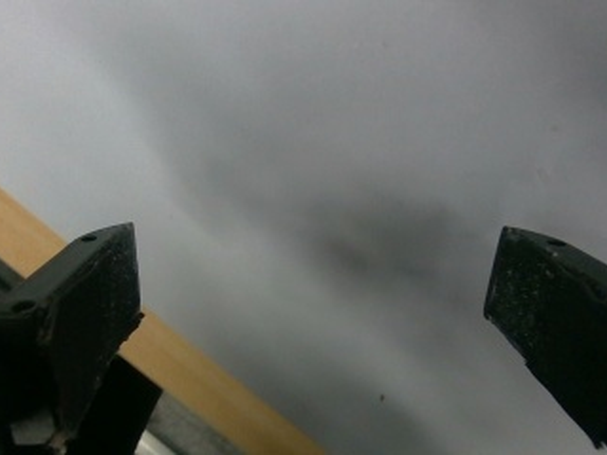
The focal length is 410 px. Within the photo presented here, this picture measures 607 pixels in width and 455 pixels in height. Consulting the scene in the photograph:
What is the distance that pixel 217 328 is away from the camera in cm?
14.6

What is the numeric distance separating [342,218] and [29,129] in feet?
0.340

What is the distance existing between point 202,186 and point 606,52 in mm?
110

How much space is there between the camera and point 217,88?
0.376 feet

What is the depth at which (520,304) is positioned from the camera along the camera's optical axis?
87mm

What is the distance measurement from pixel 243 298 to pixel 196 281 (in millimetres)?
17

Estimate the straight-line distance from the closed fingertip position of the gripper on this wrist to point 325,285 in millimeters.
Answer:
26

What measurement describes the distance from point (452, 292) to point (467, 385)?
0.037m

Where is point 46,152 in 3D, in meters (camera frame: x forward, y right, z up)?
(0.128, -0.084, 0.024)

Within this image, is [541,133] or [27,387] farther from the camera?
[541,133]

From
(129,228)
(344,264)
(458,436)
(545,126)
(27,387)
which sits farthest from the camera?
(458,436)

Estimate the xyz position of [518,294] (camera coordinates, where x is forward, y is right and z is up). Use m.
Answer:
(0.087, 0.044, -0.014)

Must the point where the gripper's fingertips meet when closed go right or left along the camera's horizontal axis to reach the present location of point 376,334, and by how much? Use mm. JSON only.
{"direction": "right", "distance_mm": 24}

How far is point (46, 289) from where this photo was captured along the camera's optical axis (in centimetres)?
6.0

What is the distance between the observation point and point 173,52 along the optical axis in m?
0.112

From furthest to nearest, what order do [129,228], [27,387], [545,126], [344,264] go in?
1. [344,264]
2. [545,126]
3. [129,228]
4. [27,387]

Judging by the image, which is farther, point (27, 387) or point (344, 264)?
point (344, 264)

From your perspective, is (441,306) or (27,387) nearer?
(27,387)

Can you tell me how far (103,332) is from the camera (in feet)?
0.240

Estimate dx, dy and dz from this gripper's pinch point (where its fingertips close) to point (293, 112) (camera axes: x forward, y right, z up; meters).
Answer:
(0.003, -0.003, 0.038)

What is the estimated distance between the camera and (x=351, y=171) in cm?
12.0

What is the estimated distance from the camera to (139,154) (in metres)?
0.124

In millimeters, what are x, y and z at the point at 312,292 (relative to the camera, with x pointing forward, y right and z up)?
(136, 3, -22)

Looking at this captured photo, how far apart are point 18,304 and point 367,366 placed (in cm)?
11.5

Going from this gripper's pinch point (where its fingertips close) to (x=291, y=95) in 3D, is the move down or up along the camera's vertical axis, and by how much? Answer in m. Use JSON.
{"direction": "up", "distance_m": 0.043}

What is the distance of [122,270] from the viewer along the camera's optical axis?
0.082 meters
